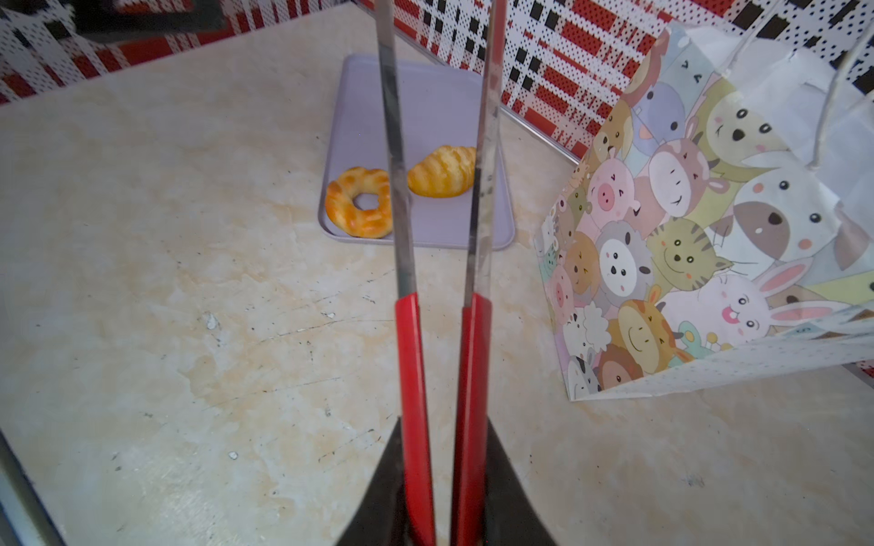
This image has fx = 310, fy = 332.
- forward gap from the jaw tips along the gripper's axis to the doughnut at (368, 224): 301 mm
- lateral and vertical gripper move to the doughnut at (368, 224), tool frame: left: 88 mm / down: 39 mm
